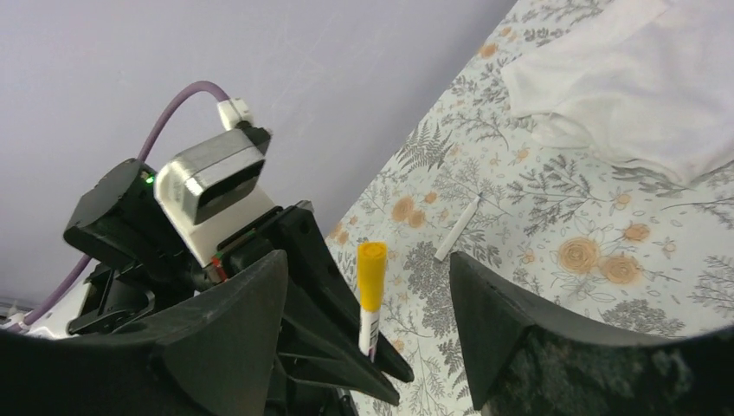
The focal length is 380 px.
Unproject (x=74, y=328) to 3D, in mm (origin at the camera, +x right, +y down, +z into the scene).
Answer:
(-227, 89, 285)

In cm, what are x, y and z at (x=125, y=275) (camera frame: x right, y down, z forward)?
(-17.4, 4.4, 26.3)

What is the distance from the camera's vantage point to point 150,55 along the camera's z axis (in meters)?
0.517

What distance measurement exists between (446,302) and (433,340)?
0.049m

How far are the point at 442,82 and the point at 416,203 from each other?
10.45 inches

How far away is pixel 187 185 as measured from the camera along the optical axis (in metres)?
0.177

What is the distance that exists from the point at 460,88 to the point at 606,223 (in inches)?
13.76

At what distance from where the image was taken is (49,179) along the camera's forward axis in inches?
21.62

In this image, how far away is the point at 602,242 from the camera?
1.224 feet

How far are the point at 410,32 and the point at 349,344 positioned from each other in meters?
0.575

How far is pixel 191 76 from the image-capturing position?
550mm

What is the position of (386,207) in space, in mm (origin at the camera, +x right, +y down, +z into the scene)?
(27, -9, 640)

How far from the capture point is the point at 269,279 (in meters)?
0.121

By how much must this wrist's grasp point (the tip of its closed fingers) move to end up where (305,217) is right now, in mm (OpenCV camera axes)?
(-39, -14, 81)

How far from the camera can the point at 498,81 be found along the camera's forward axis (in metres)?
0.575

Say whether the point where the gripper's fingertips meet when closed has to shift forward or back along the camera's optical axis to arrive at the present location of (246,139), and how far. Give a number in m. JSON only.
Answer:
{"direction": "forward", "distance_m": 0.048}

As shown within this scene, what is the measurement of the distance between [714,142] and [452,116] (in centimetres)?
35.8

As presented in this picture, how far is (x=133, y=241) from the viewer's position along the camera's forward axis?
241 mm

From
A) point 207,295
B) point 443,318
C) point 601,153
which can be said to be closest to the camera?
point 207,295

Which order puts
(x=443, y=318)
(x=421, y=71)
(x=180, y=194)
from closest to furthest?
(x=180, y=194)
(x=443, y=318)
(x=421, y=71)

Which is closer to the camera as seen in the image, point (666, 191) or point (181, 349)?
point (181, 349)

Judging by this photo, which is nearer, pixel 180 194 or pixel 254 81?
pixel 180 194

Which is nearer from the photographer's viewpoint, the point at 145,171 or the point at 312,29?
the point at 145,171

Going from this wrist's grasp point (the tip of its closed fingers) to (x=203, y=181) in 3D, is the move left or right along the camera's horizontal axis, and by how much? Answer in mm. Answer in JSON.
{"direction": "left", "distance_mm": 78}

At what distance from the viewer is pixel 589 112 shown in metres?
0.384

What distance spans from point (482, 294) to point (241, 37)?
57.0cm

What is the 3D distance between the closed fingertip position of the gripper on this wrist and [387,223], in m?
0.472
